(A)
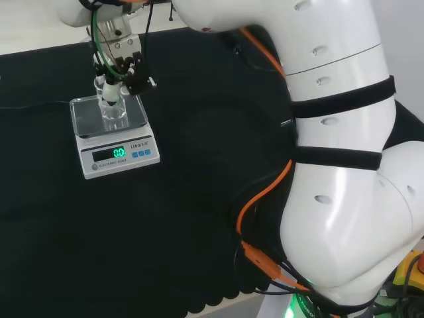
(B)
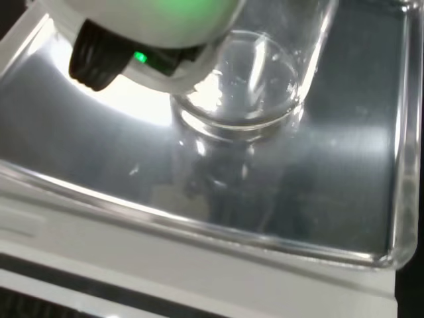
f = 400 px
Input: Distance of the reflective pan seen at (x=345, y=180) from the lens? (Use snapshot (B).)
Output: Approx. 15.7 cm.
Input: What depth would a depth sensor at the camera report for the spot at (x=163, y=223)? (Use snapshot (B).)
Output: Approx. 15.3 cm.
